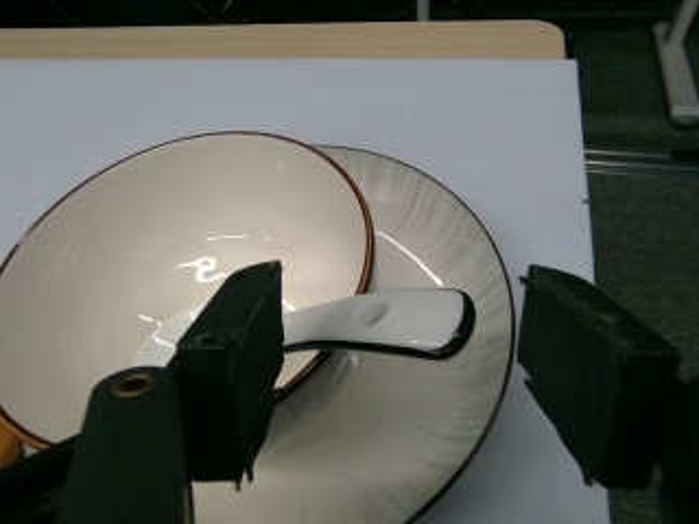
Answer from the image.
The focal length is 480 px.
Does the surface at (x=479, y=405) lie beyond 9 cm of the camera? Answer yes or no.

Yes.

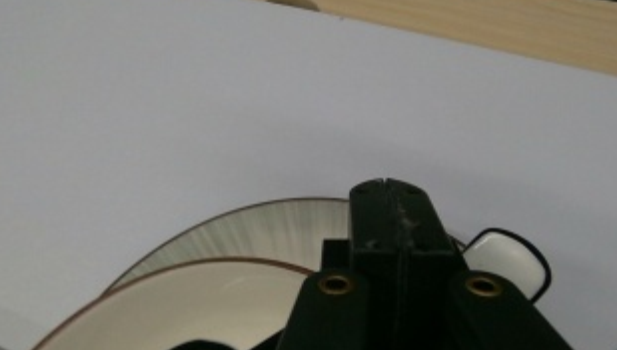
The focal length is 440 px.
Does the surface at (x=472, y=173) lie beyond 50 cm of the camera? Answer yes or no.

No.

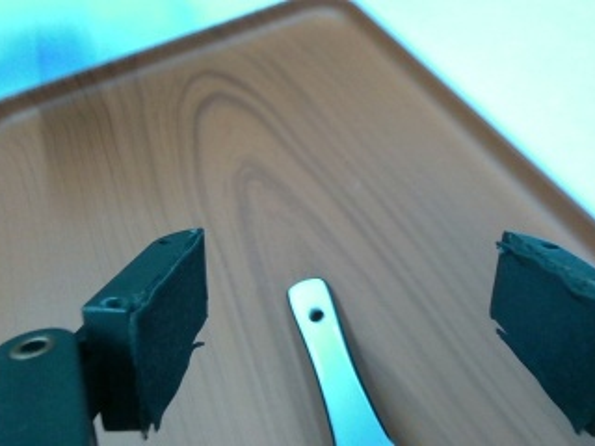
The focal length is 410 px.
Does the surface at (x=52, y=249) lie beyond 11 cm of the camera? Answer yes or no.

Yes.

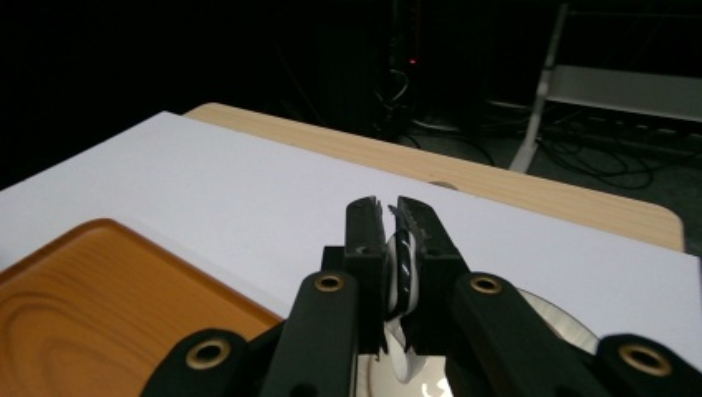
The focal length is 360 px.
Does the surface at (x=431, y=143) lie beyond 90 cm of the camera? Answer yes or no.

Yes.

